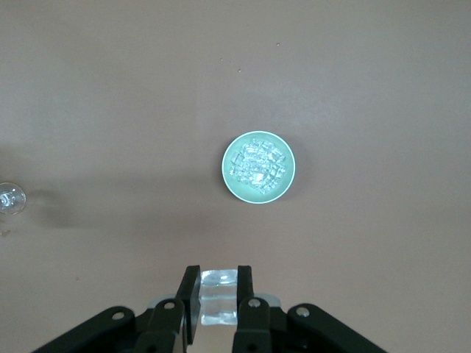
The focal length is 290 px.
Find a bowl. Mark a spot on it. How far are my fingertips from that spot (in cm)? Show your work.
Where the fingertips would meet: at (218, 281), depth ~ 16.4 cm
Bowl: at (244, 191), depth ~ 55.7 cm
Forward = object depth - fingertip depth = 55.7 - 16.4 = 39.3 cm
Right of the fingertips ~ 2.5 cm
Down from the fingertips ~ -3.3 cm
Straight-line distance = sqrt(forward**2 + right**2 + down**2) = sqrt(39.3**2 + 2.5**2 + (-3.3)**2) = 39.5 cm
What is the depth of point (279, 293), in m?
0.617
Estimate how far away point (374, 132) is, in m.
0.563
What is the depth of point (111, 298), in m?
0.627
